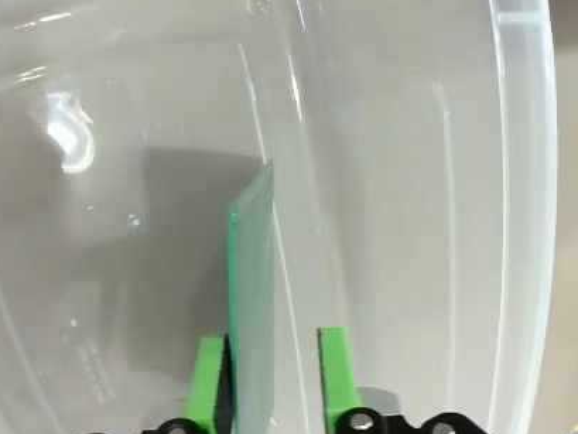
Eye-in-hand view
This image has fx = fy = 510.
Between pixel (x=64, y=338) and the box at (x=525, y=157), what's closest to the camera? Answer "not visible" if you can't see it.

the box at (x=525, y=157)

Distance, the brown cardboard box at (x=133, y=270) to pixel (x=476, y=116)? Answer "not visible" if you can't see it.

not visible

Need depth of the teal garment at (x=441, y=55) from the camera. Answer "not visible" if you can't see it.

not visible

